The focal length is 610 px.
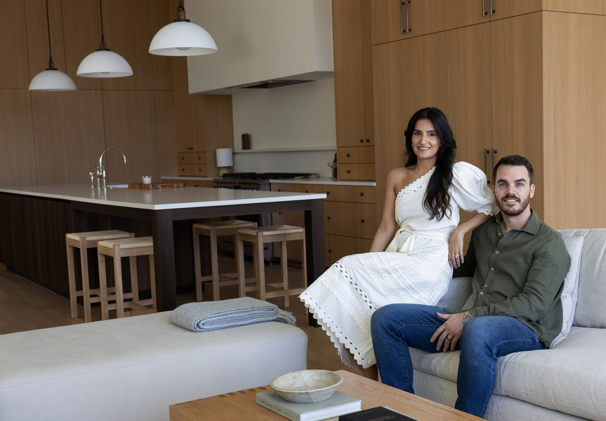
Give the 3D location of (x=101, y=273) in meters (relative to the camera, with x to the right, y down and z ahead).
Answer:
(-1.30, 0.41, 3.93)

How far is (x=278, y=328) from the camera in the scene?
235 cm

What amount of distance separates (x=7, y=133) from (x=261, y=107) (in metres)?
3.21

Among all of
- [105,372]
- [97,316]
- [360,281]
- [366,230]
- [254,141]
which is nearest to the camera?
[105,372]

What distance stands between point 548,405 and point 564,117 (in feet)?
7.76

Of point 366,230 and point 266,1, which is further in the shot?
point 266,1

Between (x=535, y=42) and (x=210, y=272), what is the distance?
9.67ft

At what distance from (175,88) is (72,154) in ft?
5.64

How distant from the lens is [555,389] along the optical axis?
1772mm

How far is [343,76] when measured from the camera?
5469 mm

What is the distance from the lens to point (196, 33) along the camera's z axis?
13.5 feet

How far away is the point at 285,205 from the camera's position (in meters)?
3.73

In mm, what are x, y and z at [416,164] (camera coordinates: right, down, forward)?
(520, -212, 2770)

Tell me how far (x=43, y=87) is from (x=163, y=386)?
4.70m

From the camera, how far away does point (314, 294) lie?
7.98 ft

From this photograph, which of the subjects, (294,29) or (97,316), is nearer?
(97,316)

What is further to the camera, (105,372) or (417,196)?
(417,196)

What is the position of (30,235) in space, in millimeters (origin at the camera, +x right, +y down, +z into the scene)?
(-2448, 221, 5441)

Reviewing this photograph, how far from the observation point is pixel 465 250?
4.25m

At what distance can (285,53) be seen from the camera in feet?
19.4

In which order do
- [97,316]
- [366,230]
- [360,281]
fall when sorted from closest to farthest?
[360,281] < [97,316] < [366,230]

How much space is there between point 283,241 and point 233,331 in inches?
74.2

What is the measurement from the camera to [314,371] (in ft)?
5.26
